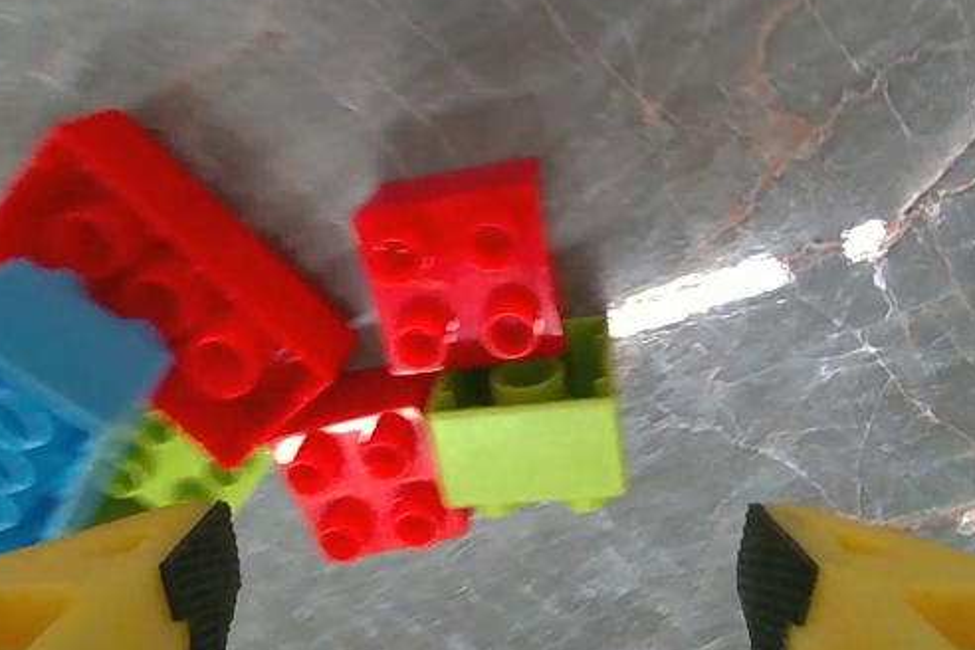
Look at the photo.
If the two objects switched spots, which would shift right in the camera's view, the light-blue lego @ (36, 383) or the yellow-green brick @ (526, 433)?
the light-blue lego
Which way would a fan aimed from the yellow-green brick @ (526, 433) at the light-blue lego @ (36, 383) push the air, right or left as seen by the camera?
left
